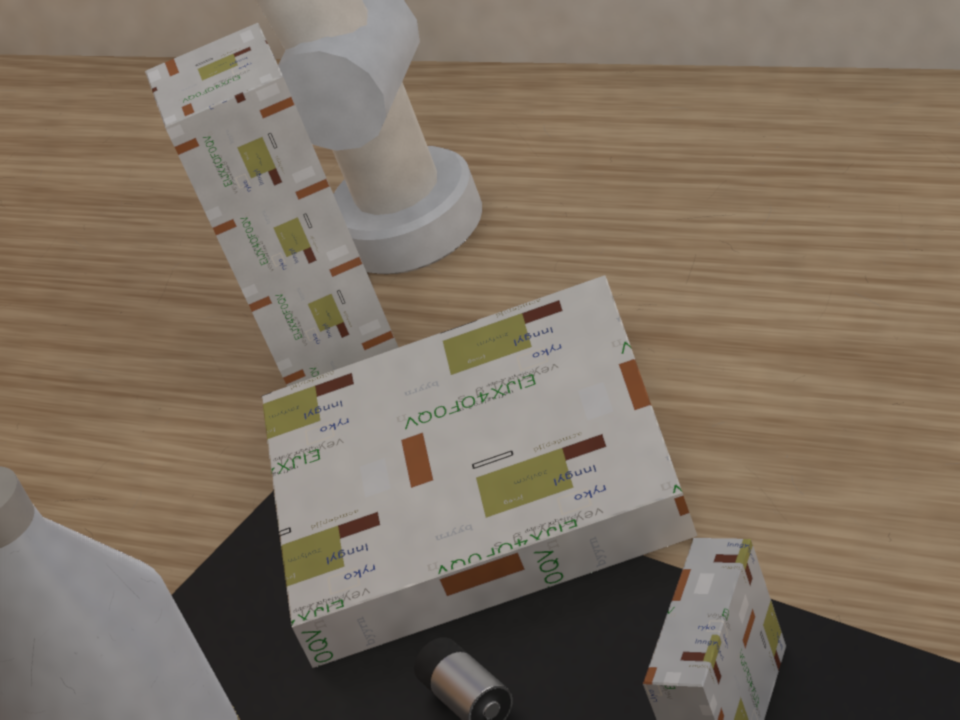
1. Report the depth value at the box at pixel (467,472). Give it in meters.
~1.24 metres
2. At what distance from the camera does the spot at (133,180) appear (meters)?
~1.65 metres
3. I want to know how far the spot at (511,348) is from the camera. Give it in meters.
~1.31 metres
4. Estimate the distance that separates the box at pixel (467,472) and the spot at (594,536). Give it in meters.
~0.09 metres
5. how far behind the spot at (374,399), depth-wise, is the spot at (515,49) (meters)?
~0.29 metres
